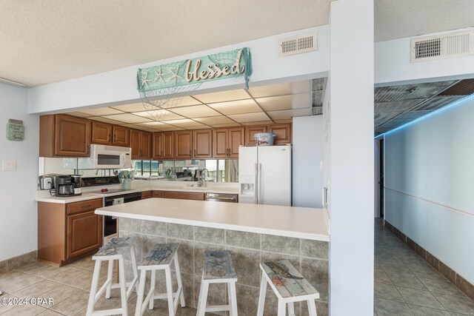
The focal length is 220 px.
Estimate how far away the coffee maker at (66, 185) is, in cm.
300.0
